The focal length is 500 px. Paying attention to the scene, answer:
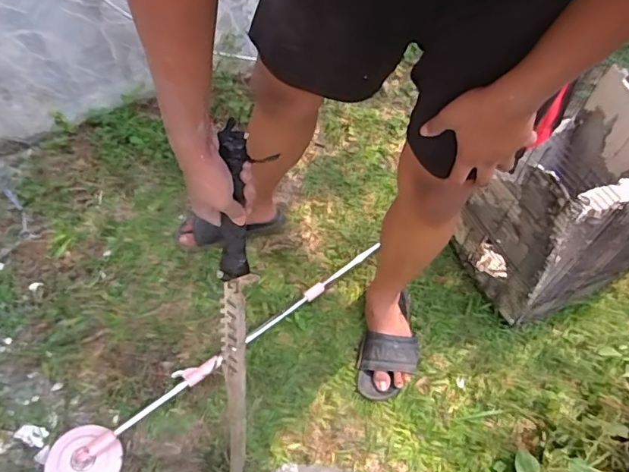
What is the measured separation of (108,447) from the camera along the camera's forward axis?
93.4cm

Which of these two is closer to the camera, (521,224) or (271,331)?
(521,224)

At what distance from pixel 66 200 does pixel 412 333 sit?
2.860 ft

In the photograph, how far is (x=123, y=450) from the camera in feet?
3.110

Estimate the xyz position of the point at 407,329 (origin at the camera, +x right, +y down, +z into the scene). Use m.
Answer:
(0.199, 0.200, 1.071)

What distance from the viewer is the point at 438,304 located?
44.68 inches

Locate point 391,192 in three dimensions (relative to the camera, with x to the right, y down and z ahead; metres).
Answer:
(0.196, -0.111, 1.288)

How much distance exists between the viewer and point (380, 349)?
1.034m

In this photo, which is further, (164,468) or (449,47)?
(164,468)

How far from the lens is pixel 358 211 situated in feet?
4.182

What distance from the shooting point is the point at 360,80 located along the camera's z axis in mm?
696

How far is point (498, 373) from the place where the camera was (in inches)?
40.76

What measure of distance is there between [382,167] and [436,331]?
0.462m

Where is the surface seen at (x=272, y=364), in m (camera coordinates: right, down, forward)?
(-0.090, 0.272, 1.060)

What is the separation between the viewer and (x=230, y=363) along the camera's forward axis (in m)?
0.748

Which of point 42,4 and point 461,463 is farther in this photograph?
point 42,4

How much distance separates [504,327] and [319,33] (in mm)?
751

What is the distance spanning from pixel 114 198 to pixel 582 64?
106.4cm

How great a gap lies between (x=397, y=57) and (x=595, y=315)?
776 millimetres

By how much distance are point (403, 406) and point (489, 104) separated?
2.276 feet

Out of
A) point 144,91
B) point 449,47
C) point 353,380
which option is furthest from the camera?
point 144,91

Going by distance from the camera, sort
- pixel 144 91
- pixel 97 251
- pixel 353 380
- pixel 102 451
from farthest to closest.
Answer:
pixel 144 91 → pixel 97 251 → pixel 353 380 → pixel 102 451

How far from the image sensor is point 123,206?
1.230 metres
